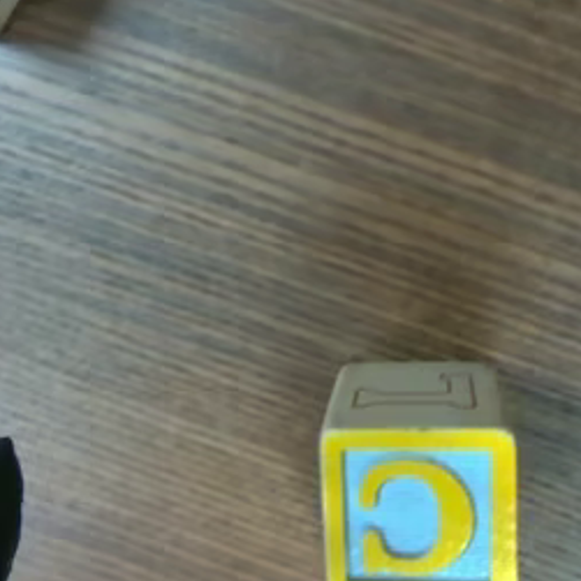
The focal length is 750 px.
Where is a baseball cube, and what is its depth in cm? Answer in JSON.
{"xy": [415, 438], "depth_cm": 11.1}
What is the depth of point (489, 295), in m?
0.139
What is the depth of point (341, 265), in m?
0.140
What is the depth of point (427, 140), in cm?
13.6
